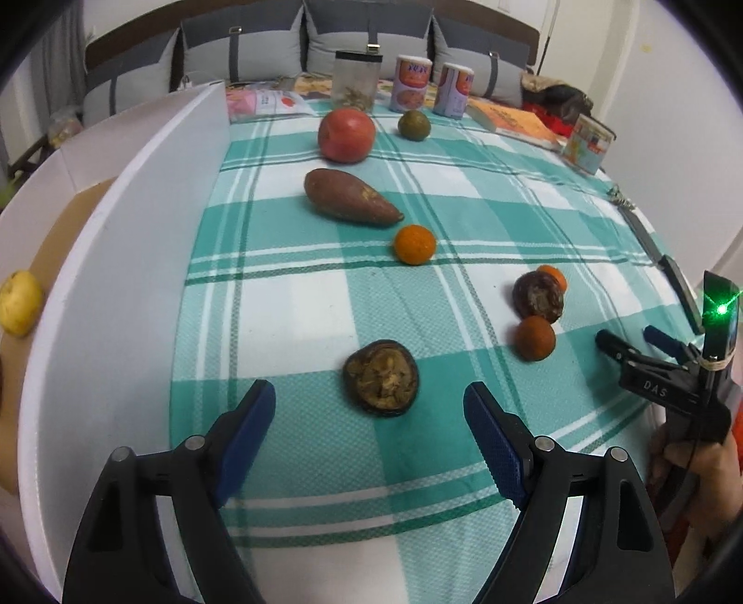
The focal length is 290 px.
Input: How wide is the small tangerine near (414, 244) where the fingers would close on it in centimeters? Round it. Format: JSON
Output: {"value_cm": 3}
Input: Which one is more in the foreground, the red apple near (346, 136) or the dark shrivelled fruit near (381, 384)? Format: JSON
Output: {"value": "dark shrivelled fruit"}
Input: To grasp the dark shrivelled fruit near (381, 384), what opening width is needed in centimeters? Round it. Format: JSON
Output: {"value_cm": 4}
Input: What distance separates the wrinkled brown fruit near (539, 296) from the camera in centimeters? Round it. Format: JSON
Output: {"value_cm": 19}
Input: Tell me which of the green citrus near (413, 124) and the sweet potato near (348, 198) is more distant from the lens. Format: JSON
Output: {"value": "green citrus"}
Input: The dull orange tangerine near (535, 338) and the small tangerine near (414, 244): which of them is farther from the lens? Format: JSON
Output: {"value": "small tangerine"}
